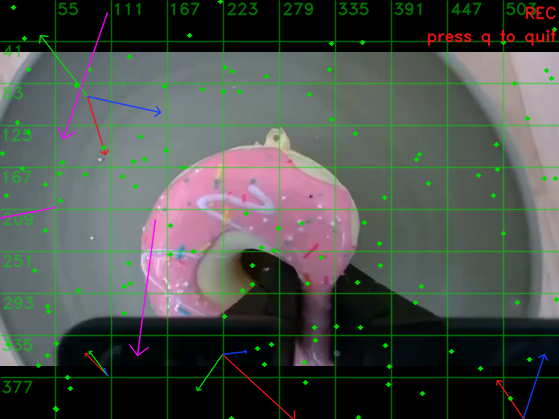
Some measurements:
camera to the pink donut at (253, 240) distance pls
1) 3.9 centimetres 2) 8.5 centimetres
2) 8.5 centimetres
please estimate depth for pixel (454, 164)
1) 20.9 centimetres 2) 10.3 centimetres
2) 10.3 centimetres
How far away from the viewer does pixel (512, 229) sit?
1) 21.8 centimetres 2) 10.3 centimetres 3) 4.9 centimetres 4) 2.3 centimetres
2) 10.3 centimetres
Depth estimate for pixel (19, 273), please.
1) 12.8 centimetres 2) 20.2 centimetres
1) 12.8 centimetres
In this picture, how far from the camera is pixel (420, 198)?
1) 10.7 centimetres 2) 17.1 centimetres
1) 10.7 centimetres
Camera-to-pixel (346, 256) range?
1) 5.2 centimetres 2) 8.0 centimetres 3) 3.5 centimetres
2) 8.0 centimetres
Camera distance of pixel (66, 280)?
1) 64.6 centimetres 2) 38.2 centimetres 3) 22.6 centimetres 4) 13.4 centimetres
4) 13.4 centimetres
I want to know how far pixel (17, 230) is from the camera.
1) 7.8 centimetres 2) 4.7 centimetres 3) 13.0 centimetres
3) 13.0 centimetres
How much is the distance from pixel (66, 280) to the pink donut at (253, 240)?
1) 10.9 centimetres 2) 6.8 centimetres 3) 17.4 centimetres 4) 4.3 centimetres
1) 10.9 centimetres
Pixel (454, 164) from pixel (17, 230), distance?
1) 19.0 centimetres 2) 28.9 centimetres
1) 19.0 centimetres
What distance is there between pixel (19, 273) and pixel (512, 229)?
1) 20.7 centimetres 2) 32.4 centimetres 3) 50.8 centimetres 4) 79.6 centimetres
1) 20.7 centimetres
